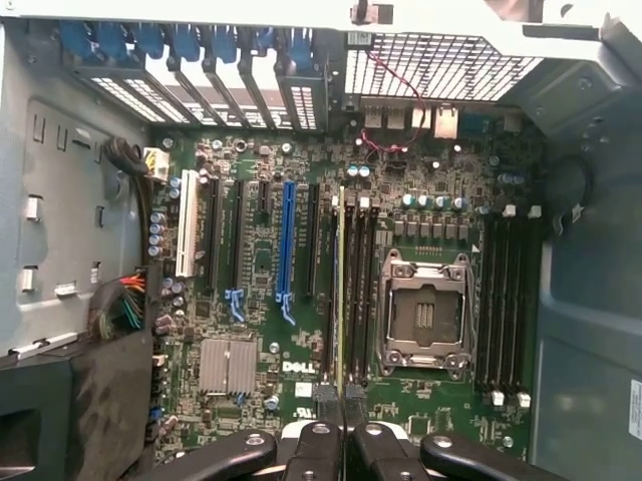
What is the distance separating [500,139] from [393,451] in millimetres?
302

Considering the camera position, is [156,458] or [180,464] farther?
[156,458]

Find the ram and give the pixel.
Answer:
(341,290)

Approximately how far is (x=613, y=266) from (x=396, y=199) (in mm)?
154

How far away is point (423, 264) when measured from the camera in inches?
12.65

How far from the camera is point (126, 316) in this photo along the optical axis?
301 mm

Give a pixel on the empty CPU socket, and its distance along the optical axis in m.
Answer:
[422,314], 0.321 m

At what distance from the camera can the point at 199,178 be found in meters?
0.326

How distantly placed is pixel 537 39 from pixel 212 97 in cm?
19.3

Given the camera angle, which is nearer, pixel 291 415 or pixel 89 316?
pixel 89 316

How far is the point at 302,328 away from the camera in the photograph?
12.86 inches

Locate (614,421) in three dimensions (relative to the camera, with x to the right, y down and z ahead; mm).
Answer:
(174, 104, 231)

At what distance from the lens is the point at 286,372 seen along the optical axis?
327 millimetres

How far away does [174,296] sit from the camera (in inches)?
12.98

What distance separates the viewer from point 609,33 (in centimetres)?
18.6

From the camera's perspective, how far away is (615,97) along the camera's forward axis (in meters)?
0.204

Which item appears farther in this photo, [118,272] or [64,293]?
[118,272]

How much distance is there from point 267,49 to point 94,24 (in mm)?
92

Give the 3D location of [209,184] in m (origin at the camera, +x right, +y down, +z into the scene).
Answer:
(-0.091, -0.050, 0.325)
